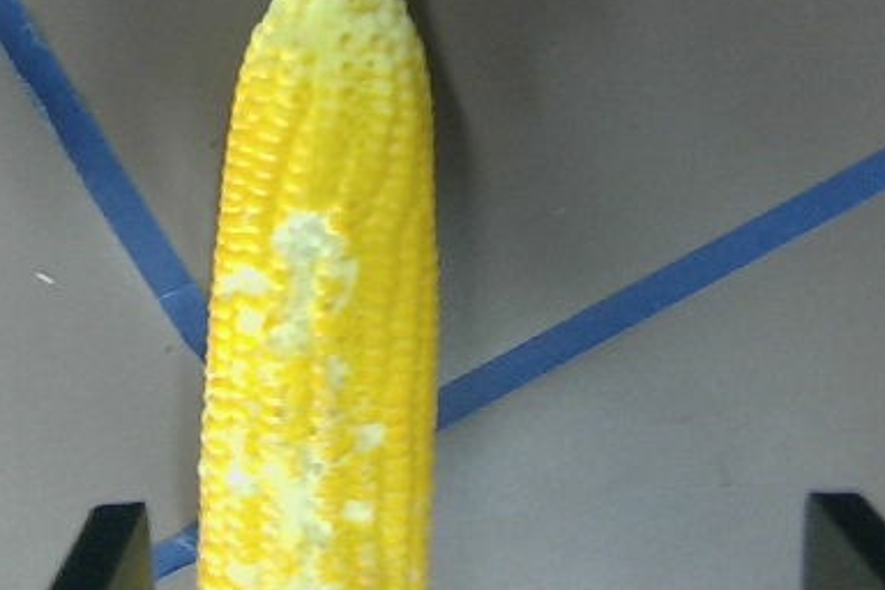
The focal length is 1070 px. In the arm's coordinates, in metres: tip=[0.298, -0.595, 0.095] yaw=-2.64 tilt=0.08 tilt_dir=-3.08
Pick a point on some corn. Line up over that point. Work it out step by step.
Corn: at (323, 342)
Spot straight below the gripper: (426, 371)
Gap right in the picture ≈ -0.022 m
Gap up in the picture ≈ 0.008 m
Picture right, in the arm's axes = (cos(yaw), sin(yaw)) = (cos(-2.64), sin(-2.64)) = (-0.877, -0.481)
Picture up, in the arm's axes = (-sin(yaw), cos(yaw)) = (0.481, -0.877)
Move = gap right · picture right + gap up · picture up = -0.022 · (-0.877, -0.481) + 0.008 · (0.481, -0.877) = (0.023, 0.004) m
Target = tip + move = (0.298, -0.595) + (0.023, 0.004) = (0.321, -0.591) m
Distance to move = √(0.023² + 0.004²) = 0.023 m
Lined up before the move (within 0.02 m)? 0.023 ≥ 0.02, so no
